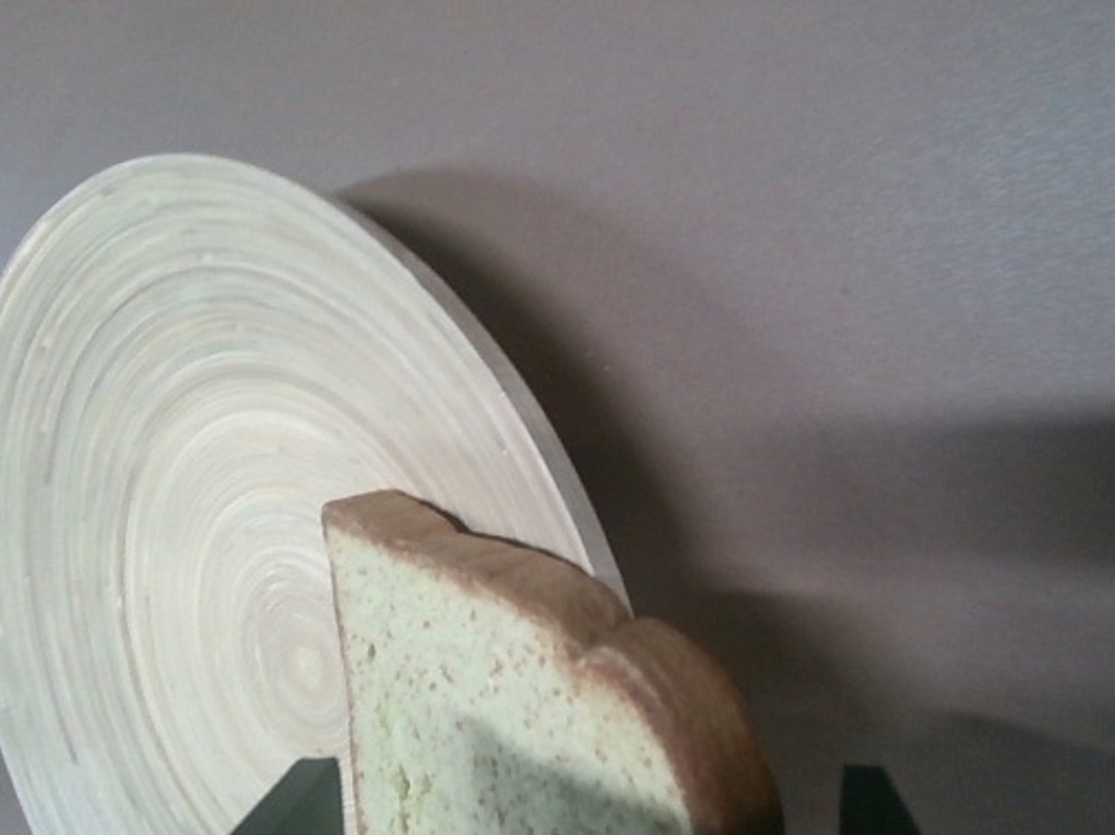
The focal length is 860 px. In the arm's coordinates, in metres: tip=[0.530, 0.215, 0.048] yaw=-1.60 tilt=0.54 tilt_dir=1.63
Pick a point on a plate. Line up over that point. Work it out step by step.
Plate: pixel (166, 518)
Going straight down, the gripper lands at: (599, 787)
Error right in the image ≈ -0.210 m
Error up in the image ≈ 0.024 m
Image right, in the arm's axes = (cos(yaw), sin(yaw)) = (cos(-1.60), sin(-1.60)) = (-0.029, -1.000)
Image up, in the arm's axes = (-sin(yaw), cos(yaw)) = (1.000, -0.029)
Move = error right × image right + error up × image up = -0.210 × (-0.029, -1.000) + 0.024 × (1.000, -0.029) = (0.030, 0.209) m
Target = tip + move = (0.530, 0.215) + (0.030, 0.209) = (0.560, 0.424) m
Distance to move = √(0.030² + 0.209²) = 0.211 m
Lined up before the move (within 0.02 m)? 0.211 ≥ 0.02, so no
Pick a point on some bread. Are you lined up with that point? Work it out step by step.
Bread: pixel (549, 792)
Going straight down, the gripper lands at: (599, 787)
Error right in the image ≈ -0.007 m
Error up in the image ≈ 0.001 m
Image right, in the arm's axes = (cos(yaw), sin(yaw)) = (cos(-1.60), sin(-1.60)) = (-0.029, -1.000)
Image up, in the arm's axes = (-sin(yaw), cos(yaw)) = (1.000, -0.029)
Move = error right × image right + error up × image up = -0.007 × (-0.029, -1.000) + 0.001 × (1.000, -0.029) = (0.001, 0.007) m
Target = tip + move = (0.530, 0.215) + (0.001, 0.007) = (0.531, 0.222) m
Distance to move = √(0.001² + 0.007²) = 0.007 m
Lined up (within 0.02 m)? 0.007 < 0.02, so yes
